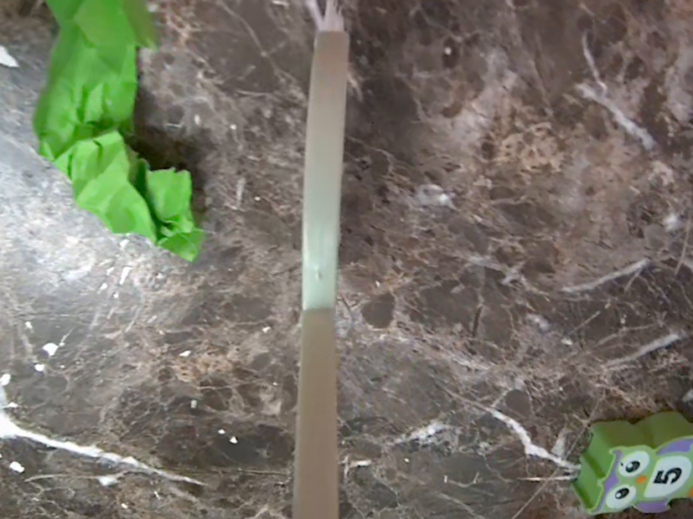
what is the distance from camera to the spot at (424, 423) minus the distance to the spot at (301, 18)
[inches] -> About 3.9 inches
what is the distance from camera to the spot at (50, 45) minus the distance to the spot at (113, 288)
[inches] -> About -1.7 inches
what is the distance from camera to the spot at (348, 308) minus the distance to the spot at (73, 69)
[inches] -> About 3.2 inches
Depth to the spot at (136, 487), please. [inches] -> About 10.8 inches
